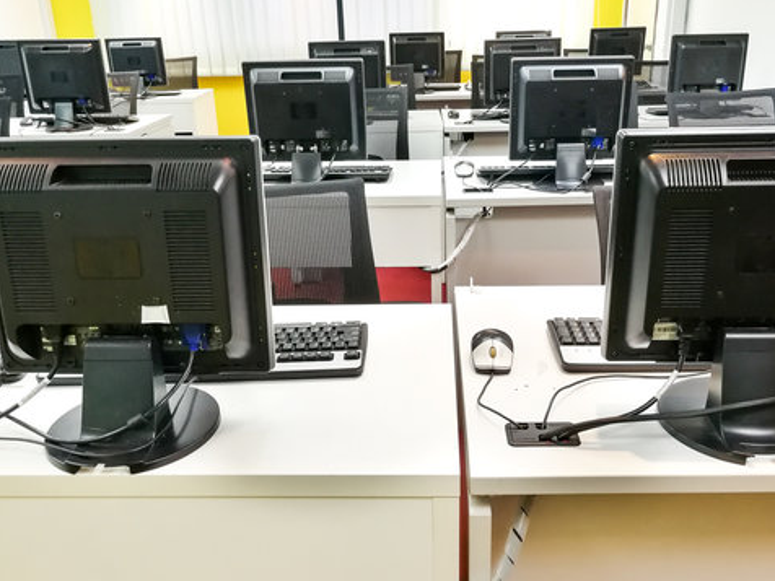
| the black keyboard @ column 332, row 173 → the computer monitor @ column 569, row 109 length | 78 centimetres. |
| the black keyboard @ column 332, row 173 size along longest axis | 41 centimetres. |
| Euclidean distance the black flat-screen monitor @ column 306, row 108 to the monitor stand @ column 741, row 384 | 176 centimetres. |
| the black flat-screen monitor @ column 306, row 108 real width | 35 centimetres. |
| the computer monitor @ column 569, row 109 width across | 46 centimetres. |
